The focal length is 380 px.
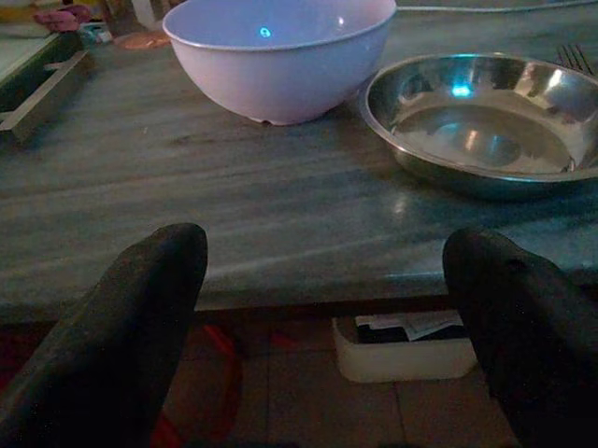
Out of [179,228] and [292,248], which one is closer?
[179,228]

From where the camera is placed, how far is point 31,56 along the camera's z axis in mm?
315

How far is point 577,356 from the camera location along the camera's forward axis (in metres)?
0.057

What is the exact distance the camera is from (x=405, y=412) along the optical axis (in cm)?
76.1

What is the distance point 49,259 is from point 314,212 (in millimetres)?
129

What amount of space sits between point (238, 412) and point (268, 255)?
0.717 metres

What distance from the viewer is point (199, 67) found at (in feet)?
0.661

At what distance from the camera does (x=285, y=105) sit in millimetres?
210

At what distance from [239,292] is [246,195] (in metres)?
0.060

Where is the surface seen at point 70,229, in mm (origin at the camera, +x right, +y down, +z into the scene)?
(-119, 1, 192)

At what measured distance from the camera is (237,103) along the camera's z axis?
0.214 meters

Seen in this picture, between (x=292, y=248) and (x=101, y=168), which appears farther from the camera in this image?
(x=101, y=168)

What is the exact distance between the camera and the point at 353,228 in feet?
0.597

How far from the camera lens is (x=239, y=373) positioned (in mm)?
788

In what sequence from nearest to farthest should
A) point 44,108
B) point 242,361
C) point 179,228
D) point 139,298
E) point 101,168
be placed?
point 139,298, point 179,228, point 101,168, point 44,108, point 242,361

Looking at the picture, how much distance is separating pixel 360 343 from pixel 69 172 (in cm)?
58.0

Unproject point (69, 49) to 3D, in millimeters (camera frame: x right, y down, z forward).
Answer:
(-221, -170, 353)

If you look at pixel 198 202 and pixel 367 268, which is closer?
pixel 367 268

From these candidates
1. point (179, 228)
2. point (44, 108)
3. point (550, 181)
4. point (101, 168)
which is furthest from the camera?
point (44, 108)

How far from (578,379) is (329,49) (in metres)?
0.167

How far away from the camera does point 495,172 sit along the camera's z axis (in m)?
0.158

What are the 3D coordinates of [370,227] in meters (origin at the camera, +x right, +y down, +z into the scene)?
(0.033, 0.000, 0.182)

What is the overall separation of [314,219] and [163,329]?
0.398 feet
